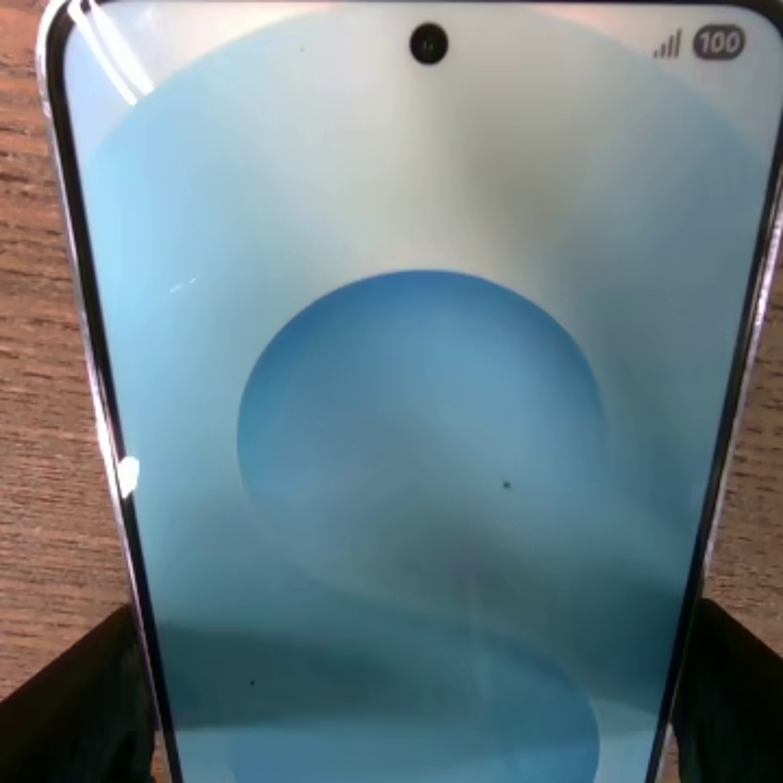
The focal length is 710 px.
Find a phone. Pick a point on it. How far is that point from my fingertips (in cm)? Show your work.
Where the fingertips would meet: at (407, 642), depth ≈ 9.5 cm
Phone: at (425, 205), depth ≈ 6.7 cm
Forward = object depth − fingertip depth = 6.7 − 9.5 = -2.8 cm
Right of the fingertips ≈ 0.2 cm
Down from the fingertips ≈ -5.2 cm
Distance = √(forward² + right² + down²) = √((-2.8)² + 0.2² + (-5.2)²) = 5.9 cm
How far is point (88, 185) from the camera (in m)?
0.07
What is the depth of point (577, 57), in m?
0.06
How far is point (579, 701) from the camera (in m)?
0.09
